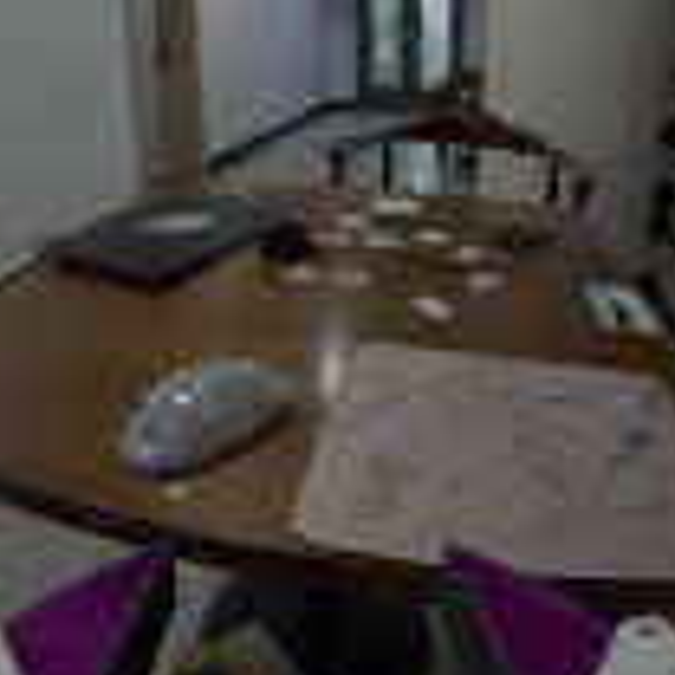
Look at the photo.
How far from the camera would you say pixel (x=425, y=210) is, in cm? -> About 80.3cm.
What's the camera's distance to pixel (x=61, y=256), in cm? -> 63.0cm or so.
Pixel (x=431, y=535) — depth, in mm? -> The camera is 290mm from pixel (x=431, y=535).
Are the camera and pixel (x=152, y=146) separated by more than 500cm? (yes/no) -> No
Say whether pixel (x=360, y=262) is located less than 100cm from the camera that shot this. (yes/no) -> Yes
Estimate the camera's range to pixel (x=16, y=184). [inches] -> It's about 84.6in away.
